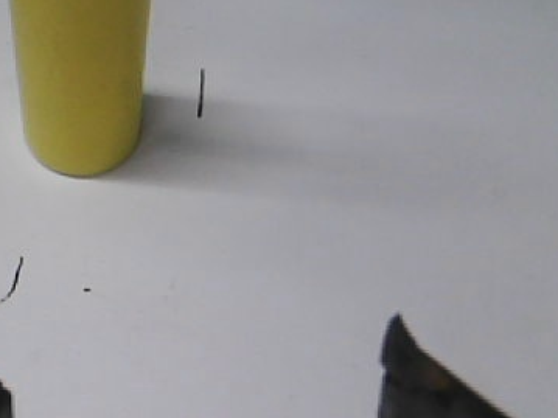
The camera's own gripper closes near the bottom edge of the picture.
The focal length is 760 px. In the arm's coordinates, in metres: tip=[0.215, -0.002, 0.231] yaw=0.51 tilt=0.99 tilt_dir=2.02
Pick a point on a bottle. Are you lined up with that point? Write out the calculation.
Bottle: pixel (75, 20)
Spot straight below the gripper: below the image
Offset right in the image ~ -0.035 m
Offset up in the image ~ 0.200 m
Image right, in the arm's axes = (cos(yaw), sin(yaw)) = (cos(0.51), sin(0.51)) = (0.873, 0.488)
Image up, in the arm's axes = (-sin(yaw), cos(yaw)) = (-0.488, 0.873)
Move = offset right * image right + offset up * image up = -0.035 * (0.873, 0.488) + 0.200 * (-0.488, 0.873) = (-0.128, 0.158) m
New position = tip + move = (0.215, -0.002) + (-0.128, 0.158) = (0.087, 0.156) m
Distance to move = sqrt((-0.128)**2 + 0.158**2) = 0.203 m
Lined up (within 0.02 m)? 0.203 >= 0.02, so no
